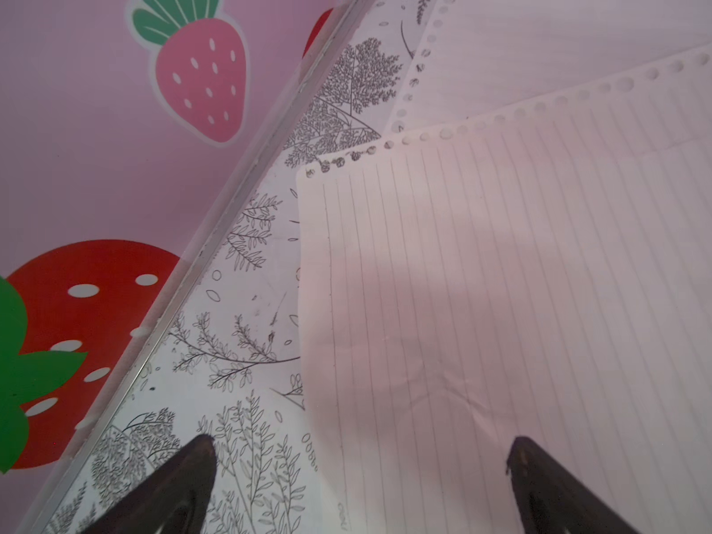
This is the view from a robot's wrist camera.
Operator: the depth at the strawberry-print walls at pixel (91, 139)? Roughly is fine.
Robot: The depth of the strawberry-print walls at pixel (91, 139) is 0.16m.
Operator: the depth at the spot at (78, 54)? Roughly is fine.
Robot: The depth of the spot at (78, 54) is 0.15m.
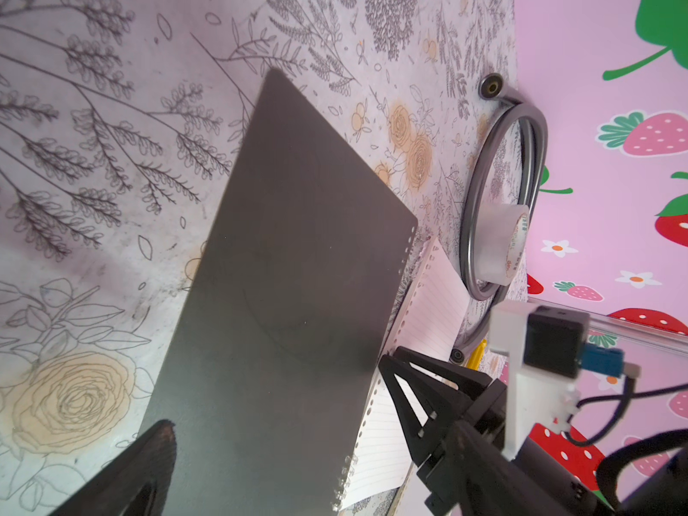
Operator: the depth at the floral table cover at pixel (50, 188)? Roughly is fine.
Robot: The depth of the floral table cover at pixel (50, 188) is 0.09m.
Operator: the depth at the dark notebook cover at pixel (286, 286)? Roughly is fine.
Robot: The depth of the dark notebook cover at pixel (286, 286) is 0.17m.
